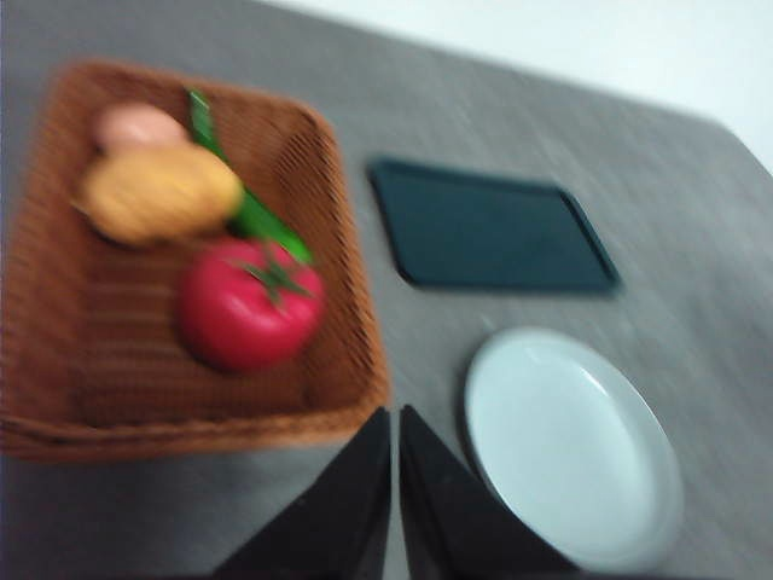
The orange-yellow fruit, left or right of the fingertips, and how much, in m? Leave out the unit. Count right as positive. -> -0.143
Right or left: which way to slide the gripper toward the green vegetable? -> left
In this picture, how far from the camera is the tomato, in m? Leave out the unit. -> 0.297
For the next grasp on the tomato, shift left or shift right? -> left
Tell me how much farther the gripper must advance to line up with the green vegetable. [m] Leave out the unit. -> 0.283
